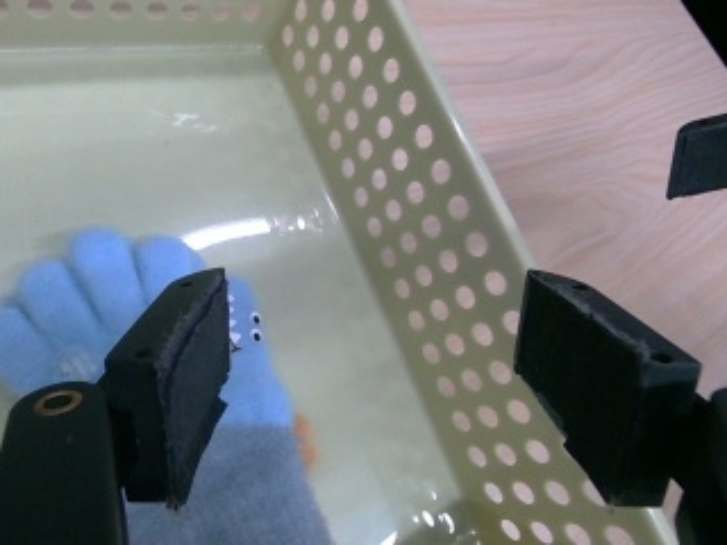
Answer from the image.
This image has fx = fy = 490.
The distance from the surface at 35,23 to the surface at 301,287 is 15.0 cm.
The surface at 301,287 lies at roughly 21.7 cm from the camera.
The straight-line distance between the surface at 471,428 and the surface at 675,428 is 13.8 cm.
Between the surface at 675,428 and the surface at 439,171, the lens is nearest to the surface at 675,428.
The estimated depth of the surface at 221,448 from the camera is 15.7 cm.
